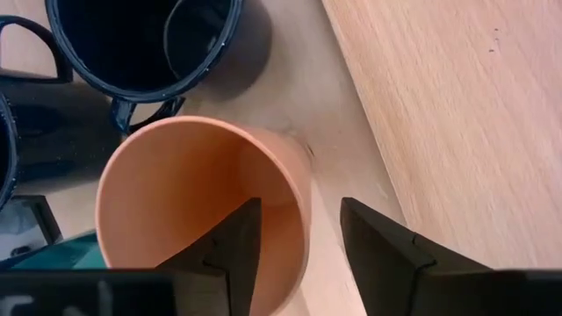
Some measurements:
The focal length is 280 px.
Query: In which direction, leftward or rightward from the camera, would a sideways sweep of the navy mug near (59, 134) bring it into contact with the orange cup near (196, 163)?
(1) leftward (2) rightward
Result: (2)
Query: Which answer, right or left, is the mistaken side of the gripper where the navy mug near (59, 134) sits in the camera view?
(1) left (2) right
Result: (2)
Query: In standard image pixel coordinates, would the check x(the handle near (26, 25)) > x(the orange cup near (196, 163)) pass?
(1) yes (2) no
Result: (2)
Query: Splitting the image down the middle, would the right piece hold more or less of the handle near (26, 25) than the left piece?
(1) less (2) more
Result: (1)
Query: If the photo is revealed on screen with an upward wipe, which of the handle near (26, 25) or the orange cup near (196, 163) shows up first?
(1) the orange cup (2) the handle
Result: (1)
